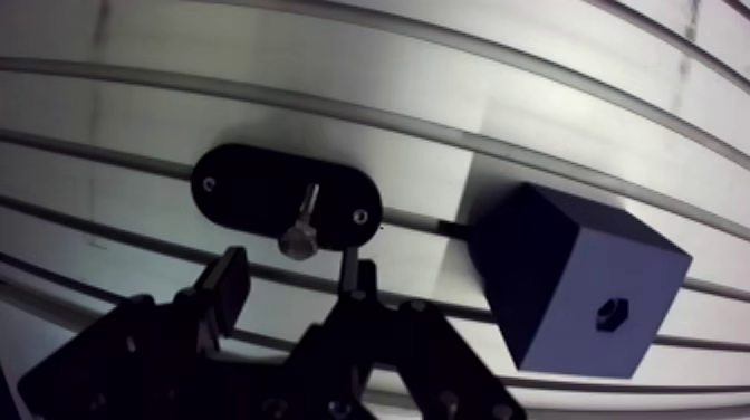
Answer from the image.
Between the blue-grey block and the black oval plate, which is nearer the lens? the blue-grey block
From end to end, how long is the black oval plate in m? 0.104m
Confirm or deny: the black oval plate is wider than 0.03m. yes
